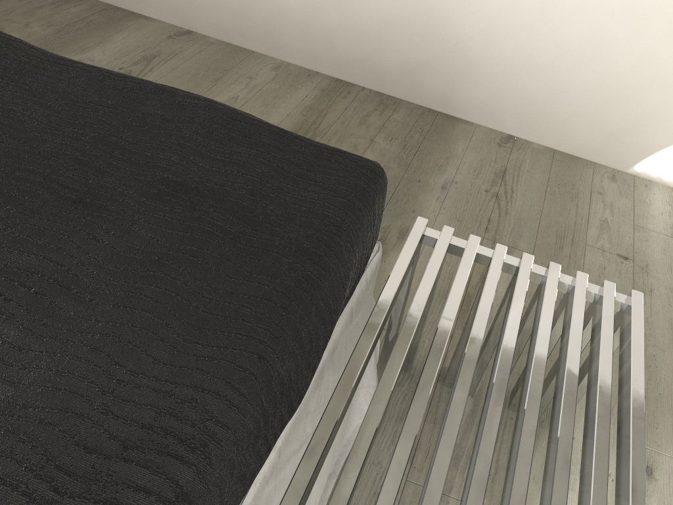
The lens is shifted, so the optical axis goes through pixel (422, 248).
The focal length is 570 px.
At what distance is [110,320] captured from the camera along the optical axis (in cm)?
80

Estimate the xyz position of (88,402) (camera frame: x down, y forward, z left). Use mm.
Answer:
(192, 713, 415)

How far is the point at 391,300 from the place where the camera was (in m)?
1.23

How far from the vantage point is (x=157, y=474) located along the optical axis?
0.67 m

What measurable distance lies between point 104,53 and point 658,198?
9.01ft

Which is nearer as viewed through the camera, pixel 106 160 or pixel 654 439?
pixel 106 160

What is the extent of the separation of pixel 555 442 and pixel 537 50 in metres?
2.03

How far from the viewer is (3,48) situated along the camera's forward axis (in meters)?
1.21

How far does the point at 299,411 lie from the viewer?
105cm

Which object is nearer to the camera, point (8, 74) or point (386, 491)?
point (386, 491)

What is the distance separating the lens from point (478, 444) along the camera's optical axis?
3.41ft

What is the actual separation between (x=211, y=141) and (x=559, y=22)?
1.90m

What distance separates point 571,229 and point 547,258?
25 cm

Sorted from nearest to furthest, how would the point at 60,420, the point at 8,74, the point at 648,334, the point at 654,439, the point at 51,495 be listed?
1. the point at 51,495
2. the point at 60,420
3. the point at 8,74
4. the point at 654,439
5. the point at 648,334

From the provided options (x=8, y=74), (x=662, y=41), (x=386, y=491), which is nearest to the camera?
(x=386, y=491)

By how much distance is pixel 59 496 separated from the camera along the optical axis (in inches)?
24.8

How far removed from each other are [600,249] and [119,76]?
186cm

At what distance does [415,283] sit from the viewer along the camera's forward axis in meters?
2.05

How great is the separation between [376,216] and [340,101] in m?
1.81

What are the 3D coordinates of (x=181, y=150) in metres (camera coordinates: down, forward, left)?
(-0.18, 1.09, 0.46)

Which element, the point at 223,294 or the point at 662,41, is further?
the point at 662,41

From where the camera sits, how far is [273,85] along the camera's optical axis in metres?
2.83

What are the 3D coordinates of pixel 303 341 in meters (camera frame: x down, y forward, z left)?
(0.15, 0.91, 0.19)
